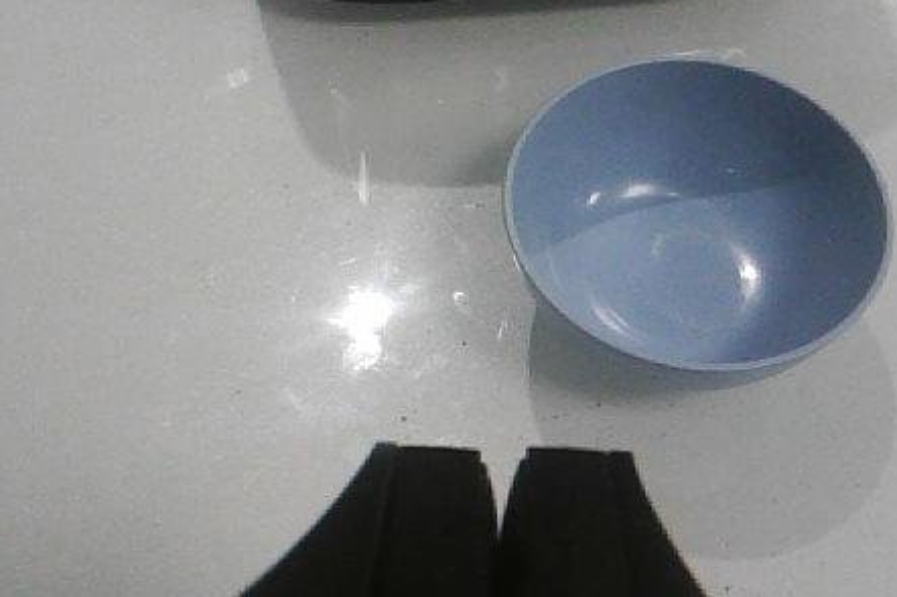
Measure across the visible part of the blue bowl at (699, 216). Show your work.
True size ≈ 13.2 cm
Opposite edges: (512, 154), (882, 277)
Apparent size = √((882 - 512)² + (277 - 154)²) = 390 px
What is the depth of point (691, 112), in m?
0.394
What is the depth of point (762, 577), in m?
0.338
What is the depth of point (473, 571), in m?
0.091
